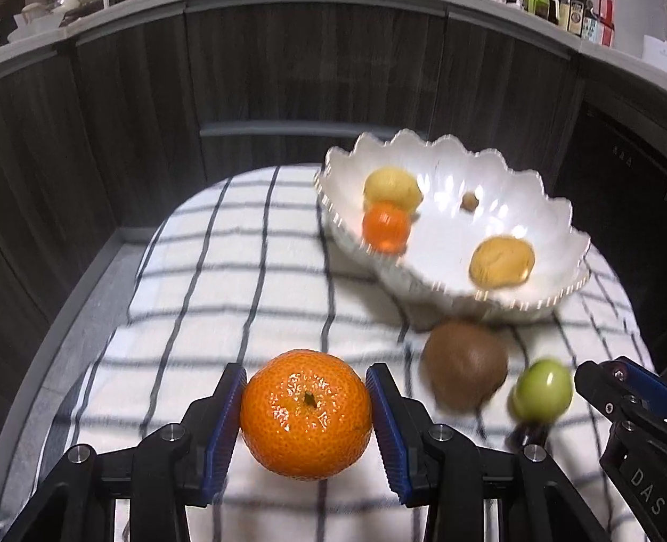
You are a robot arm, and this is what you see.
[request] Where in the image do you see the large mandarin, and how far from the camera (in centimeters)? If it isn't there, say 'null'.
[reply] (306, 413), 9.0 cm
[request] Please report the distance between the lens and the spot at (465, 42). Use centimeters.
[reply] Approx. 57.5 cm.
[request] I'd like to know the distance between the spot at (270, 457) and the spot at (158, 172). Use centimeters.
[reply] Approx. 95.7 cm.
